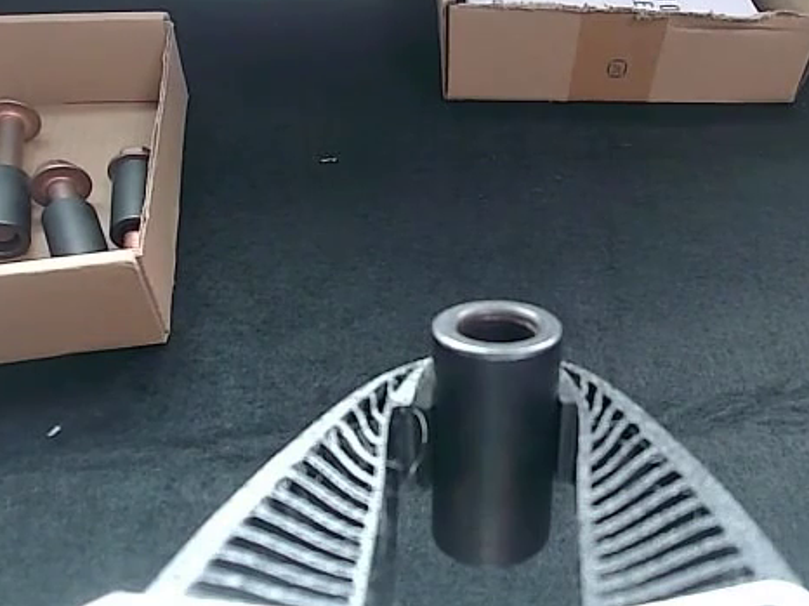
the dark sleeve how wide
21 mm
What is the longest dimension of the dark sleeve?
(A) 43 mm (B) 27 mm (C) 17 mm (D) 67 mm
(A)
